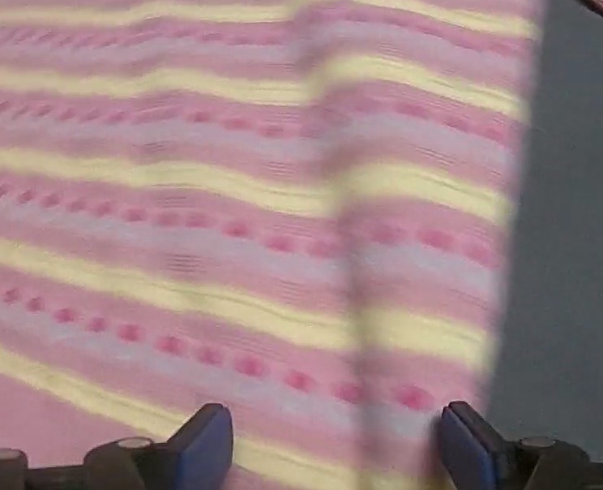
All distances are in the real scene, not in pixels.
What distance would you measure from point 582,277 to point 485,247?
0.038 metres

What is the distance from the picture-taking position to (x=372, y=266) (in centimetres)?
21.6

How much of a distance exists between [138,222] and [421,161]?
0.116 meters

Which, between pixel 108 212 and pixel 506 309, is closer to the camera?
pixel 506 309

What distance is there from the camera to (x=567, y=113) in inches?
9.37

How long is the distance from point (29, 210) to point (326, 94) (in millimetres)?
143

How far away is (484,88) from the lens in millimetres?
240

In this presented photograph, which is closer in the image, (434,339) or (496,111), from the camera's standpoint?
(434,339)

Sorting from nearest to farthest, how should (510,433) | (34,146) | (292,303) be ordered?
(510,433) < (292,303) < (34,146)

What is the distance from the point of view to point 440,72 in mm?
243

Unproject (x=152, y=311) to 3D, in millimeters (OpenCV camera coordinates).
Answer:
(-57, 25, 224)

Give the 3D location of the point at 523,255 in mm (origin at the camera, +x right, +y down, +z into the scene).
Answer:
(81, 4, 211)

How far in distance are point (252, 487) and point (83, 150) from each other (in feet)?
0.563

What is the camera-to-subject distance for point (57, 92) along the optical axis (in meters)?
0.291

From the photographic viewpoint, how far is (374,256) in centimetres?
21.7

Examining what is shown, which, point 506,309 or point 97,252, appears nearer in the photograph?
point 506,309

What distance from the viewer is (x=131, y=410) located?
8.12 inches

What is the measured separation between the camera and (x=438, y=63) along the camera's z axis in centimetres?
24.6

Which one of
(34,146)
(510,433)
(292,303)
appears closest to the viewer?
(510,433)

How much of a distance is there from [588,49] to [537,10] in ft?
0.110

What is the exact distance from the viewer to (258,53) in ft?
0.909

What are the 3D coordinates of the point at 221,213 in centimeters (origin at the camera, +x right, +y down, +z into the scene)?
(-3.2, -1.2, 23.8)
